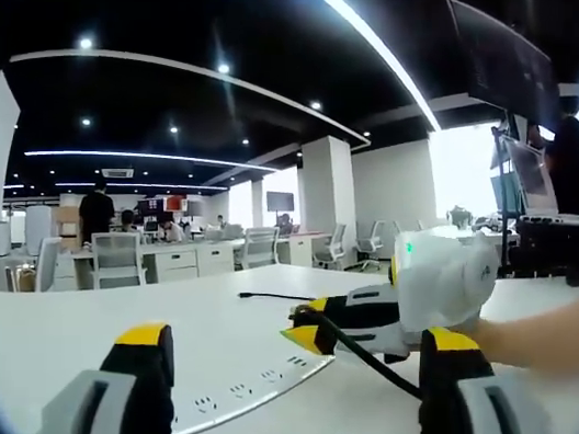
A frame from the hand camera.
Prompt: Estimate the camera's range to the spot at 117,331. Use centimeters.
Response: Looking through the camera, the spot at 117,331 is about 28.7 cm away.

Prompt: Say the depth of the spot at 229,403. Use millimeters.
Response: Looking through the camera, the spot at 229,403 is about 165 mm away.

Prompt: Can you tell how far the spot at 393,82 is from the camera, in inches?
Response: The z-distance from the camera to the spot at 393,82 is 113.6 in.

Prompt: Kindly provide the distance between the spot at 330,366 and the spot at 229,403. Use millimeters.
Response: The vector from the spot at 330,366 to the spot at 229,403 has a length of 129 mm.

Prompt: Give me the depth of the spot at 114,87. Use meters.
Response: In camera coordinates, the spot at 114,87 has a depth of 2.151 m.

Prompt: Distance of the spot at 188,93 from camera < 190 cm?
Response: no

